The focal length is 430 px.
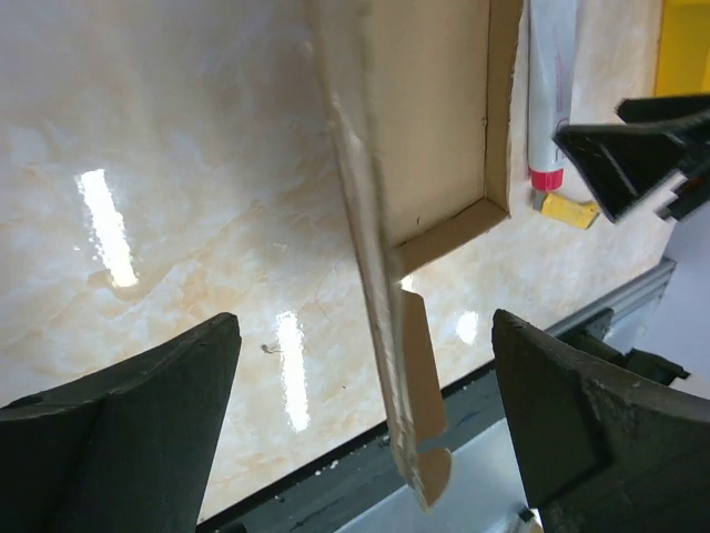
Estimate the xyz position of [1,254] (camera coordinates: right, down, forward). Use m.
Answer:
(-0.167, -0.006, 0.199)

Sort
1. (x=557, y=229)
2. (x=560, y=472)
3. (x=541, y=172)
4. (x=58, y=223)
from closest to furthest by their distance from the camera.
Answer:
(x=560, y=472)
(x=58, y=223)
(x=541, y=172)
(x=557, y=229)

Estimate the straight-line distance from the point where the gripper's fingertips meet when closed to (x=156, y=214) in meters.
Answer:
0.14

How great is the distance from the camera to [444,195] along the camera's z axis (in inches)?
13.85

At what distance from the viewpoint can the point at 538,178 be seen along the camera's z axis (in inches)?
15.47

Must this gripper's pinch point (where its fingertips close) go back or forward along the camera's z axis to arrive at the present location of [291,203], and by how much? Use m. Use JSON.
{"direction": "forward", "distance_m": 0.127}

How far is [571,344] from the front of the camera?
2.061ft

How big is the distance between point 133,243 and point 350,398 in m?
0.25

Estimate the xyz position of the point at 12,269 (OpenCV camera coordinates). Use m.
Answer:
(-0.166, 0.001, 0.204)

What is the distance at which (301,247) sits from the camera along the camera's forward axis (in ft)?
0.97

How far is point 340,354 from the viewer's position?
0.37m

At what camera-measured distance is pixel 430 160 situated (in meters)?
0.33

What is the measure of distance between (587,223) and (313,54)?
1.292ft

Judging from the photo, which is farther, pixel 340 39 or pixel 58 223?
pixel 340 39

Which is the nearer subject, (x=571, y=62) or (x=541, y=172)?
(x=571, y=62)

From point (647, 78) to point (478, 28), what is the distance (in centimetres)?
27.2

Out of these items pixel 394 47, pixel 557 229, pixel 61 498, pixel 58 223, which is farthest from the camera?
pixel 557 229

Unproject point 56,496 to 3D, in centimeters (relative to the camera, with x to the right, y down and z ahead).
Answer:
(-4.6, 3.5, 6.5)

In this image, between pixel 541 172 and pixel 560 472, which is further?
pixel 541 172

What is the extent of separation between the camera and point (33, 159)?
19.0 cm

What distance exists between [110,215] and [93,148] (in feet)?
0.11

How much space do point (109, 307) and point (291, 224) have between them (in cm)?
11.5

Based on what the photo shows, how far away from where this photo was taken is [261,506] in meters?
0.40

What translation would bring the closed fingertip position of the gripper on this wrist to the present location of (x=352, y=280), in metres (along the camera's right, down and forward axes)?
(-0.008, -0.009, 0.188)

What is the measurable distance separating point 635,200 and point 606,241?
1.109ft

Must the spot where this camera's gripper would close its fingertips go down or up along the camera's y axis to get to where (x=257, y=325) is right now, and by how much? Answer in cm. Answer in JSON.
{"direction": "down", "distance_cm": 2.2}

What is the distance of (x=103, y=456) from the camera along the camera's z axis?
7.4cm
